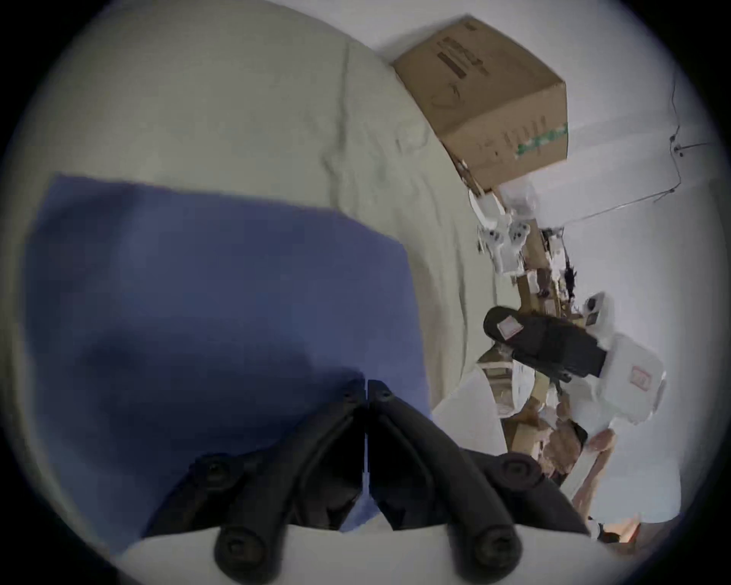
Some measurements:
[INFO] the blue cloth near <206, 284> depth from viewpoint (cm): 8.9
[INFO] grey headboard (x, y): grey headboard not found
